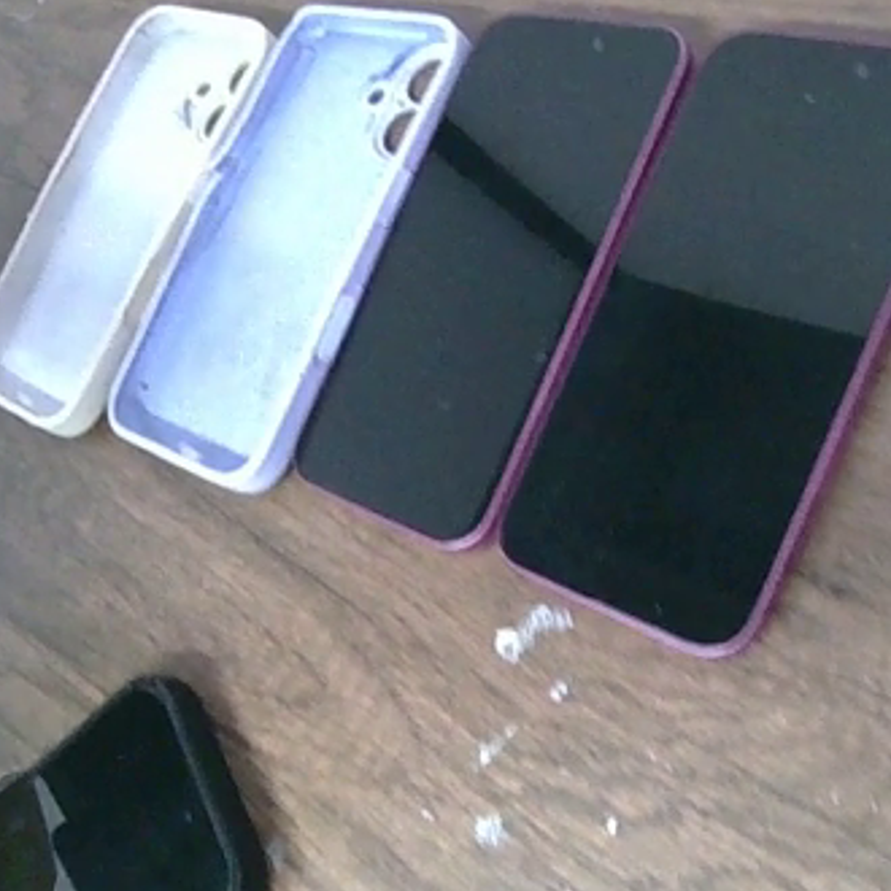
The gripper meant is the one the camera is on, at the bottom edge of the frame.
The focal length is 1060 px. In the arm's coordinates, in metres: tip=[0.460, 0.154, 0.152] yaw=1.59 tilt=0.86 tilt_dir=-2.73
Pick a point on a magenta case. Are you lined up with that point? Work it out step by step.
Magenta case: pixel (865, 373)
Where the gripper would land, going straight down: (850, 856)
Offset right in the picture ≈ 0.014 m
Offset up in the picture ≈ 0.098 m
Picture right, in the arm's axes = (cos(yaw), sin(yaw)) = (cos(1.59), sin(1.59)) = (-0.019, 1.000)
Picture up, in the arm's axes = (-sin(yaw), cos(yaw)) = (-1.000, -0.019)
Move = offset right × picture right + offset up × picture up = 0.014 × (-0.019, 1.000) + 0.098 × (-1.000, -0.019) = (-0.098, 0.012) m
Target = tip + move = (0.460, 0.154) + (-0.098, 0.012) = (0.362, 0.166) m
Distance to move = √((-0.098)² + 0.012²) = 0.099 m
Lined up (within 0.02 m)? 0.099 ≥ 0.02, so no
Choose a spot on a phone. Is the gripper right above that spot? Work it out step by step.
Phone: pixel (719, 373)
Where the gripper would land, going straight down: (850, 856)
Offset right in the picture ≈ -0.019 m
Offset up in the picture ≈ 0.104 m
Picture right, in the arm's axes = (cos(yaw), sin(yaw)) = (cos(1.59), sin(1.59)) = (-0.019, 1.000)
Picture up, in the arm's axes = (-sin(yaw), cos(yaw)) = (-1.000, -0.019)
Move = offset right × picture right + offset up × picture up = -0.019 × (-0.019, 1.000) + 0.104 × (-1.000, -0.019) = (-0.104, -0.021) m
Target = tip + move = (0.460, 0.154) + (-0.104, -0.021) = (0.356, 0.133) m
Distance to move = √((-0.104)² + (-0.021)²) = 0.106 m
Lined up (within 0.02 m)? 0.106 ≥ 0.02, so no
